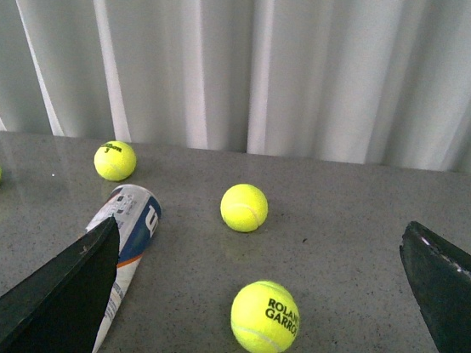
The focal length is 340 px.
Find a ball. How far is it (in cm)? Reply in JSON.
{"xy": [265, 318], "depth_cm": 30.2}
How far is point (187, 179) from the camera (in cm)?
59.6
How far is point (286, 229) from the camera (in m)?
0.494
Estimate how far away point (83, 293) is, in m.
0.080
